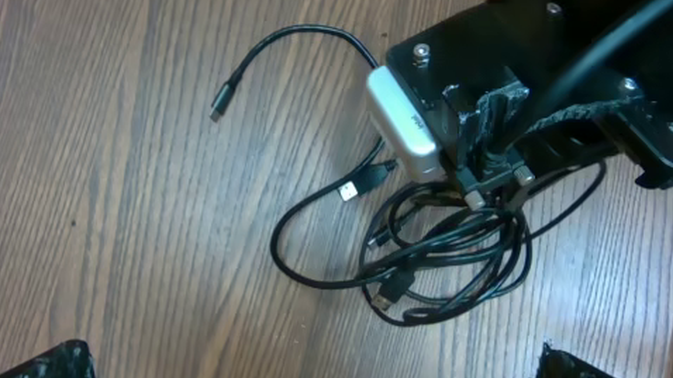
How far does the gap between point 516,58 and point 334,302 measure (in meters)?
0.241

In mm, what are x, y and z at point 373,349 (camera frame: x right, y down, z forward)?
(28, 123, 347)

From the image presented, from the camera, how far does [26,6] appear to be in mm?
354

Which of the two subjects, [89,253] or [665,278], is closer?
[89,253]

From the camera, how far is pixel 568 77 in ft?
0.456

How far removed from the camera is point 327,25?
0.375m

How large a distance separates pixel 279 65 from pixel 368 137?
0.091m

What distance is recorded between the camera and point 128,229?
1.119ft

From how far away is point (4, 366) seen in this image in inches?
12.63

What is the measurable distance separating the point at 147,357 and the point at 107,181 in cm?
13.6

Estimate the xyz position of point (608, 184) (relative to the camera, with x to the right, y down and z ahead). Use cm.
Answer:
(22.3, -0.3, 38.1)

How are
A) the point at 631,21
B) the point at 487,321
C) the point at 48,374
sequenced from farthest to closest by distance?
the point at 487,321, the point at 631,21, the point at 48,374

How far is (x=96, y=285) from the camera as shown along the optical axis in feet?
1.095

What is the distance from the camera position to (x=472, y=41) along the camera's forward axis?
0.525ft

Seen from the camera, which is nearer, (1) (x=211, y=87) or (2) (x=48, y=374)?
(2) (x=48, y=374)

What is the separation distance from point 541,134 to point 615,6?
49 mm

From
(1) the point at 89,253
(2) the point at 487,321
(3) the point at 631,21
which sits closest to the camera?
(3) the point at 631,21

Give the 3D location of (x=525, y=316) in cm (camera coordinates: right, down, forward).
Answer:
(14.9, 10.1, 36.1)

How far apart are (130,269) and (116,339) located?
0.053 metres

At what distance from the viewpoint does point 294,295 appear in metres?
0.346

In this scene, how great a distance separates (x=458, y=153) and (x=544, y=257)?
26.5 cm

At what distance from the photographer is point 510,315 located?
36.0cm

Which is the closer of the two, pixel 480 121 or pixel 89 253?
pixel 480 121
